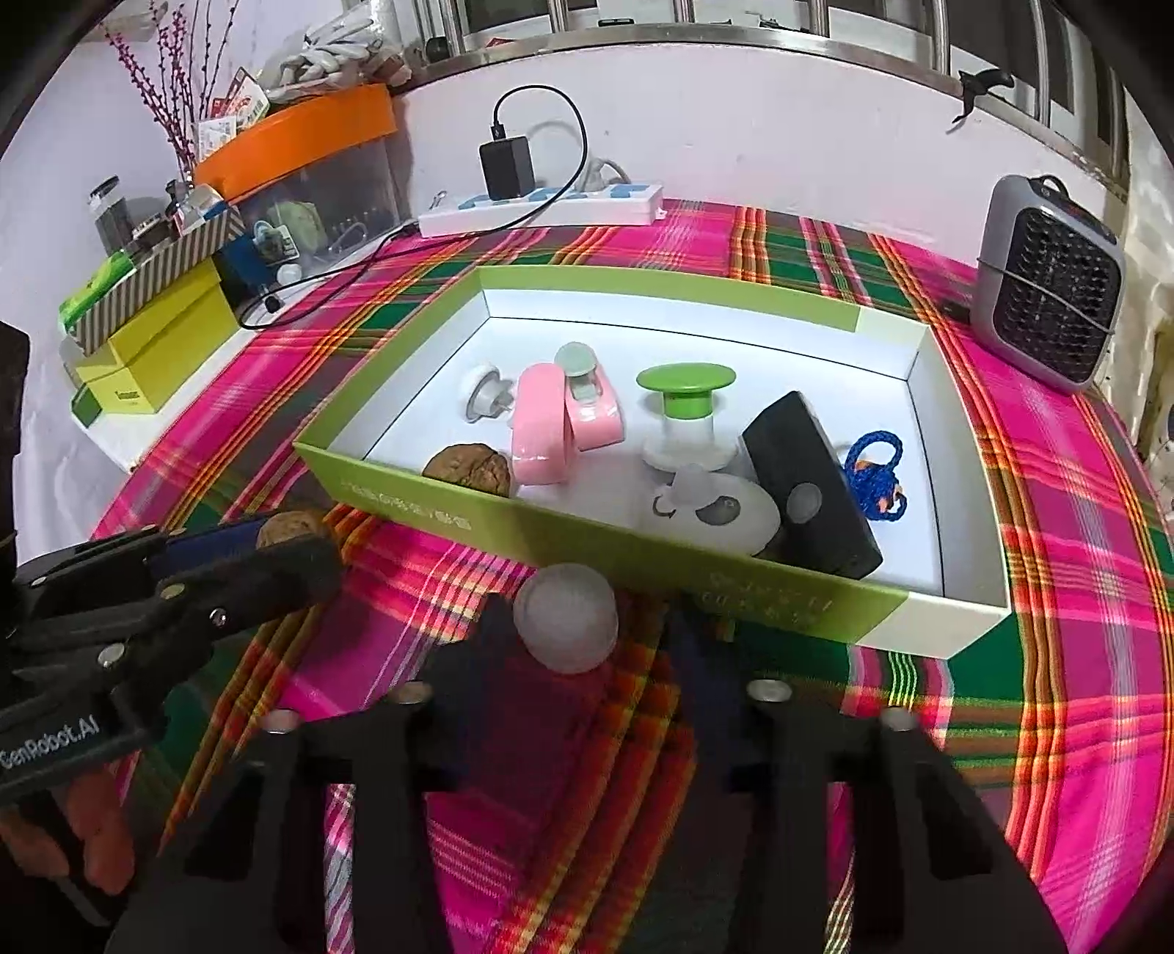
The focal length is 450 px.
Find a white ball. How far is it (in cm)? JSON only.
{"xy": [566, 617], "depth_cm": 11.2}
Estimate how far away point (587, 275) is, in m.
0.209
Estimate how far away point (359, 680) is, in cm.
12.2
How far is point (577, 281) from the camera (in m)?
0.214
